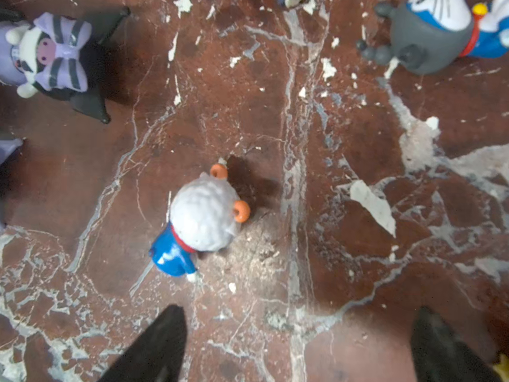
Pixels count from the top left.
Question: Asked which side of the white-headed toy seen at column 201, row 219 the grey-headed toy seen at column 444, row 24 is on, which answer would be the truth, left or right?
(1) right
(2) left
Answer: 1

Question: Would it be wrong to say the grey-headed toy seen at column 444, row 24 is in the left half of the picture?
(1) no
(2) yes
Answer: 2

